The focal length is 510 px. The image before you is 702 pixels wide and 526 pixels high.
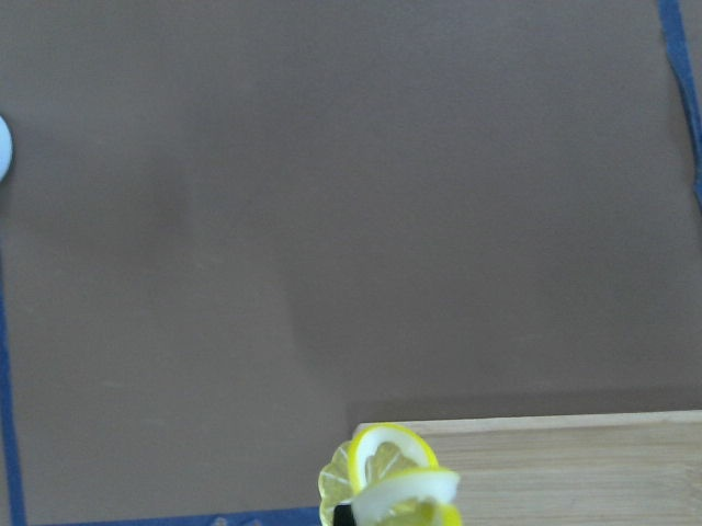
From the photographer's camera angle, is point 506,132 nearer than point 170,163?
Yes

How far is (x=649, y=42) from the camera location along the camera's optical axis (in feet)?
0.833

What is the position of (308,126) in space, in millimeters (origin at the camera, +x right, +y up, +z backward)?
(-24, 75, -281)

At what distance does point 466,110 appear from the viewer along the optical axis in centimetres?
26.8

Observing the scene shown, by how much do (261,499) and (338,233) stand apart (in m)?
0.150

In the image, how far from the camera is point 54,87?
0.309 metres

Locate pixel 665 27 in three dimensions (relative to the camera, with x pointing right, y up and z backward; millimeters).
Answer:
(157, 117, -253)

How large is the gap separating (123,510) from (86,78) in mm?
256

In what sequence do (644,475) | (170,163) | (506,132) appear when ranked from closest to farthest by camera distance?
(644,475) → (506,132) → (170,163)

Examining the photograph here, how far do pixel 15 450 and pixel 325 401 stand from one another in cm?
19.2

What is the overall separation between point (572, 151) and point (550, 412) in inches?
5.19

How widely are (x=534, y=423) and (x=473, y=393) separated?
32 millimetres

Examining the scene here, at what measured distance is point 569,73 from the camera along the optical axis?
10.23 inches

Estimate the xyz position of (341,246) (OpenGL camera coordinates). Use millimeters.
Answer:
(-6, 8, -275)

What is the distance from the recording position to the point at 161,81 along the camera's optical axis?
29.7 centimetres

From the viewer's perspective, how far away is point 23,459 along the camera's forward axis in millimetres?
301

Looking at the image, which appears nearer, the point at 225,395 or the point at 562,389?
the point at 562,389

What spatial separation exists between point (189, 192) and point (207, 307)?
0.220ft

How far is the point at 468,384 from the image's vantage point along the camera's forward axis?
26.0cm

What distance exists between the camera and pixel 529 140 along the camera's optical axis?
261mm

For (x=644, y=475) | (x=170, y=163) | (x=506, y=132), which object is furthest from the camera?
(x=170, y=163)

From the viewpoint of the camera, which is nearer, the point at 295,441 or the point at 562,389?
the point at 562,389

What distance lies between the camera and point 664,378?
0.245m
